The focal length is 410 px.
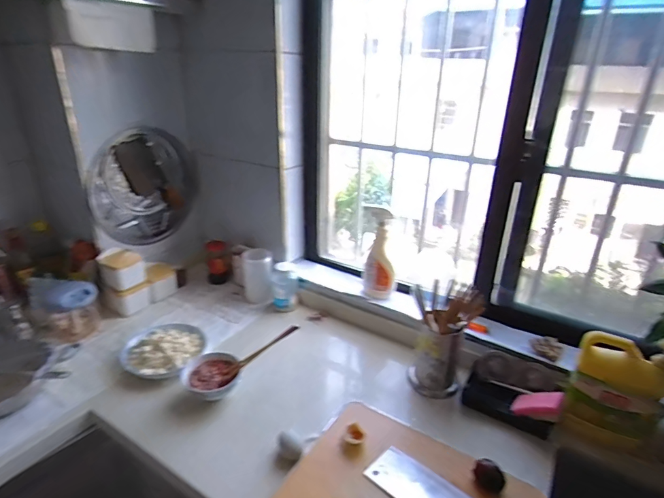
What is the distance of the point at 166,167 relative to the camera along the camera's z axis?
129.2 centimetres

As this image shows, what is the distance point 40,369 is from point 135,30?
2.657 ft

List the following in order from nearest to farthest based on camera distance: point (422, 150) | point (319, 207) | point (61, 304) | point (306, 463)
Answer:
point (306, 463)
point (61, 304)
point (422, 150)
point (319, 207)

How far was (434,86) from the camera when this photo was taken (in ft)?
3.616

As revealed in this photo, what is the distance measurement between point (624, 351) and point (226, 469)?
79.5 cm

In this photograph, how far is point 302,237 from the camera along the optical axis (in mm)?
1324

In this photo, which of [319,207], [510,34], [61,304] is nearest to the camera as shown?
[510,34]

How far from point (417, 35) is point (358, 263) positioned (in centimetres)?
70.9

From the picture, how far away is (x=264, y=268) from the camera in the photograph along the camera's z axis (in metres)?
1.233

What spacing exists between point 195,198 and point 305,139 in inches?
17.41

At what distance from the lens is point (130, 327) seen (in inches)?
45.16

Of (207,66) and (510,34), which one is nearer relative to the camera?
(510,34)

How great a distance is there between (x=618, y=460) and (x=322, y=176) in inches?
39.38

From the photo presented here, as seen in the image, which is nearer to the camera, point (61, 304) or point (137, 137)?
point (61, 304)

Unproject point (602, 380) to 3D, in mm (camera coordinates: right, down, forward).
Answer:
(519, 252, 788)

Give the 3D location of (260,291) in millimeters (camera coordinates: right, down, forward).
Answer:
(-214, 128, 1236)

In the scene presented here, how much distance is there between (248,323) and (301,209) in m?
0.381

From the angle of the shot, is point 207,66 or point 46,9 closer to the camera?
point 46,9

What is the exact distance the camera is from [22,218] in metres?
1.215

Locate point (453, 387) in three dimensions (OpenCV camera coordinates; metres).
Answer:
(0.297, 0.338, 1.004)

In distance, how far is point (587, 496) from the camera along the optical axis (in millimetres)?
844

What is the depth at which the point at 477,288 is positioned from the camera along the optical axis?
1.133m

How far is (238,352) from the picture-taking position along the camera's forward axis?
119.0 cm
